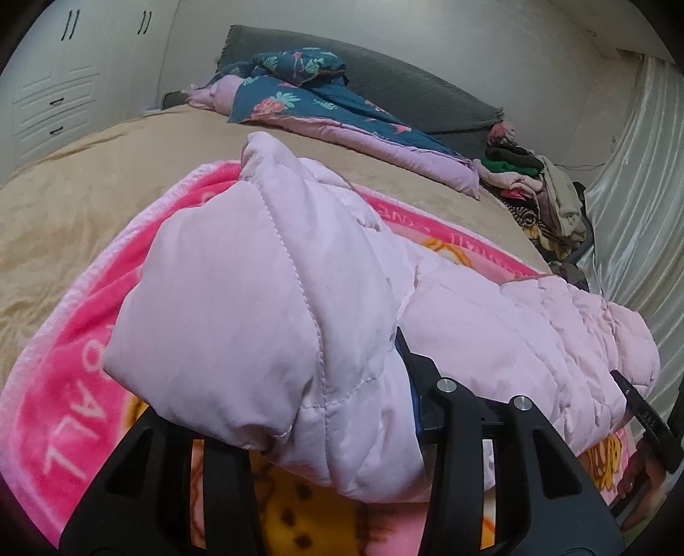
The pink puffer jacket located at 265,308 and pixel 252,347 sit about 10 mm from each other.
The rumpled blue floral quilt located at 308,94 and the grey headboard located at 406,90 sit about 906 mm from each other.
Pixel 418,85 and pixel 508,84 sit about 868 mm from each other.
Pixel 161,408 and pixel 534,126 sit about 2666 mm from each other.
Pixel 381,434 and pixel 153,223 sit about 399 mm from each other.
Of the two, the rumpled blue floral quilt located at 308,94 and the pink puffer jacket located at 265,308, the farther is the rumpled blue floral quilt.
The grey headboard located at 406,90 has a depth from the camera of 1517 mm.
